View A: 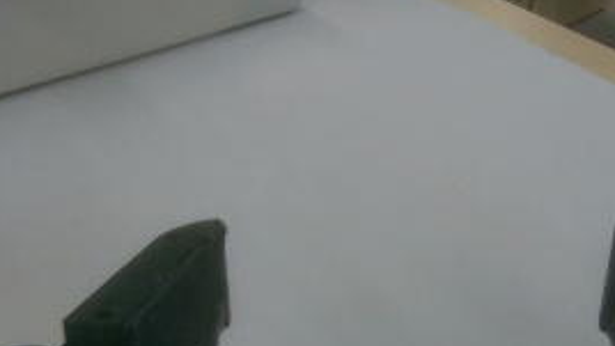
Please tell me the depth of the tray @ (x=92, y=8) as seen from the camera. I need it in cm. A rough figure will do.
34
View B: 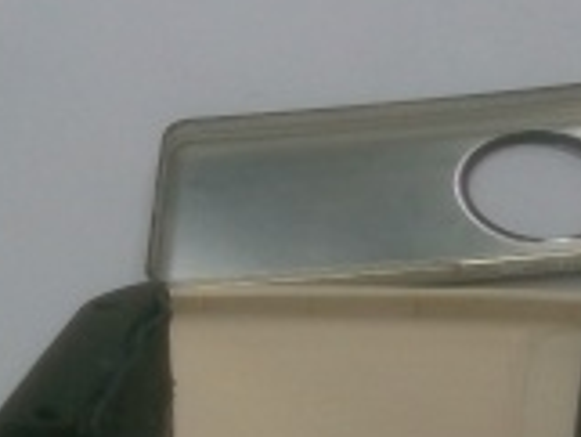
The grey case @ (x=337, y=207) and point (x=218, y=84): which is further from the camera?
point (x=218, y=84)
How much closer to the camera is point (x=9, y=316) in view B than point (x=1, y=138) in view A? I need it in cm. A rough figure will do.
7
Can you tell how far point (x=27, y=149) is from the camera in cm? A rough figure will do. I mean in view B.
30
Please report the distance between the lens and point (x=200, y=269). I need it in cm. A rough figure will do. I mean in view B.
25
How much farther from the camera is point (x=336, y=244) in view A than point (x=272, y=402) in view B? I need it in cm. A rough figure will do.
3
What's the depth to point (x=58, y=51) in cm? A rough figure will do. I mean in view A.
35
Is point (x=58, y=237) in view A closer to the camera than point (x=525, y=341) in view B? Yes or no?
No
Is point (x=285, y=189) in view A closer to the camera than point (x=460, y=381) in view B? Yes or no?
No
